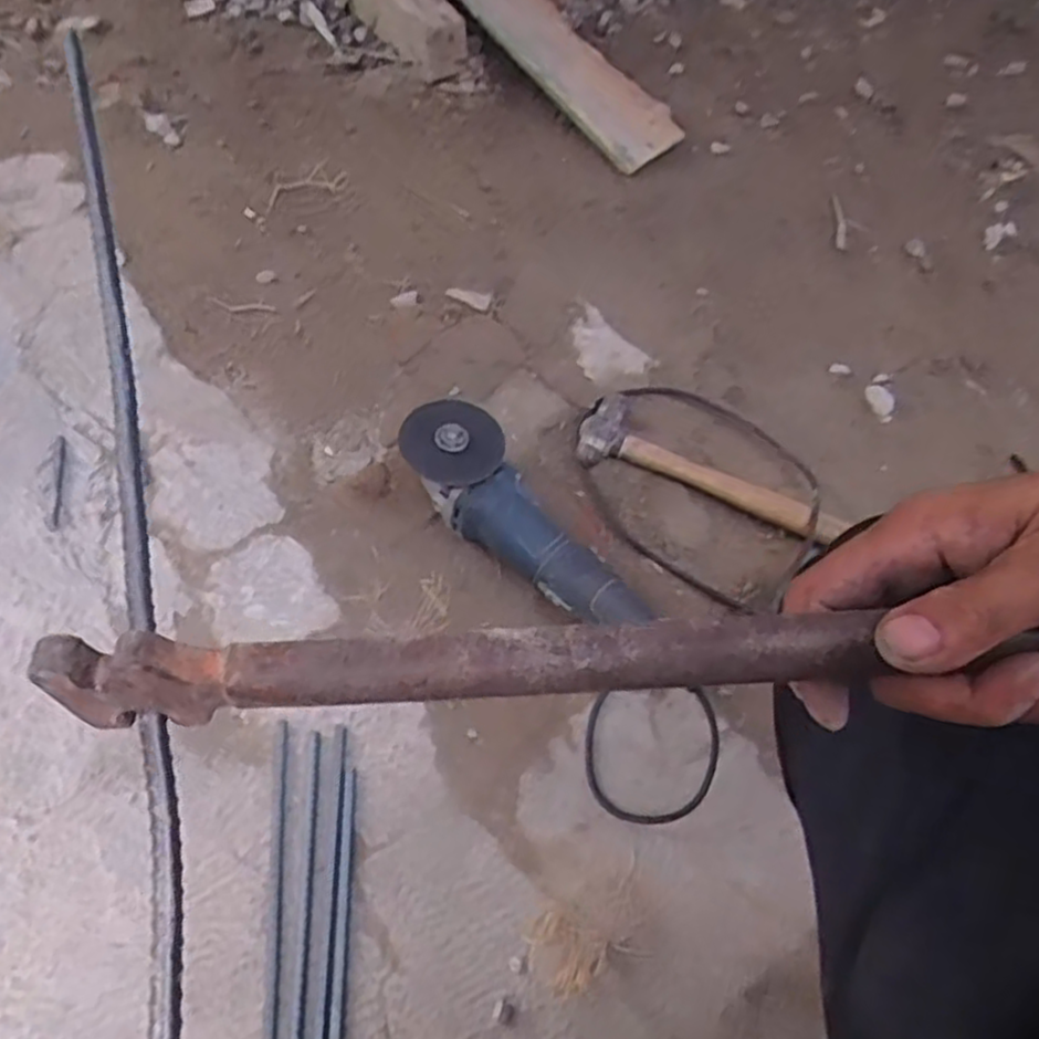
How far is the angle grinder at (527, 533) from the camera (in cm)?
74.8
